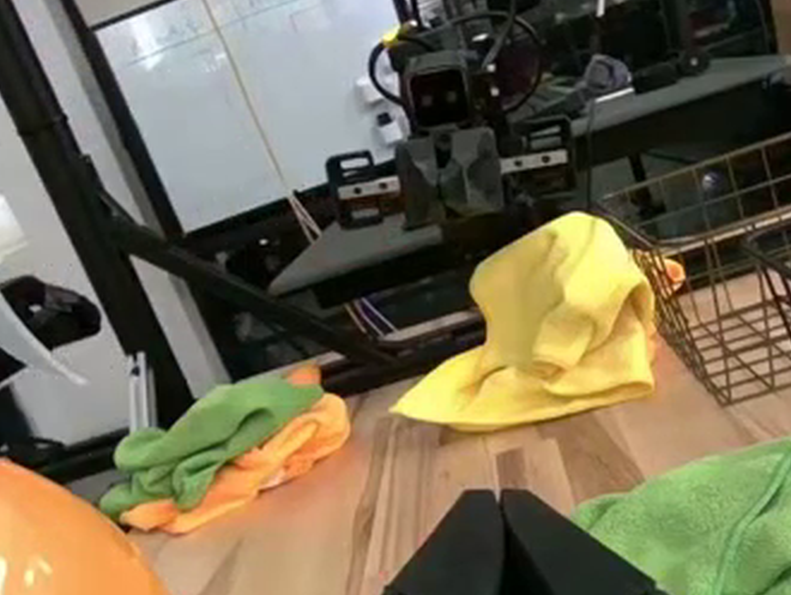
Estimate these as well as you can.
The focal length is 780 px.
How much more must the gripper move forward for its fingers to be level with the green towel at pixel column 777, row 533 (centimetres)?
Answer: Roughly 19.0 cm.
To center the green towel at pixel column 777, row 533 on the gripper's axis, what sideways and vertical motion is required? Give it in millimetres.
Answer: It's 136 mm to the right and 115 mm down.
